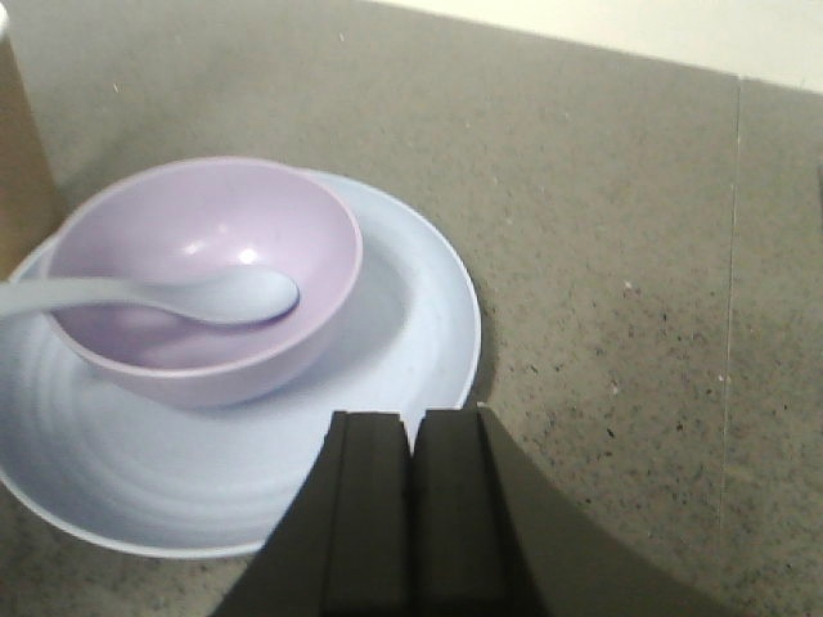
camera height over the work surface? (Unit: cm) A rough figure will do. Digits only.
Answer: 25
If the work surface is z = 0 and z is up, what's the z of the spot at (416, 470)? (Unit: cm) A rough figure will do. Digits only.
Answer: 16
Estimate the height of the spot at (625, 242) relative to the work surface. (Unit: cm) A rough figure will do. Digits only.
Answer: 0
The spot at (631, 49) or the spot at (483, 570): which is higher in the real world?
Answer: spot at (483, 570)
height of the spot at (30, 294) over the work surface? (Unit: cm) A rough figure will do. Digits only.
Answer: 7
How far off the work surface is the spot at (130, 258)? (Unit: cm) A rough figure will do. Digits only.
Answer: 3
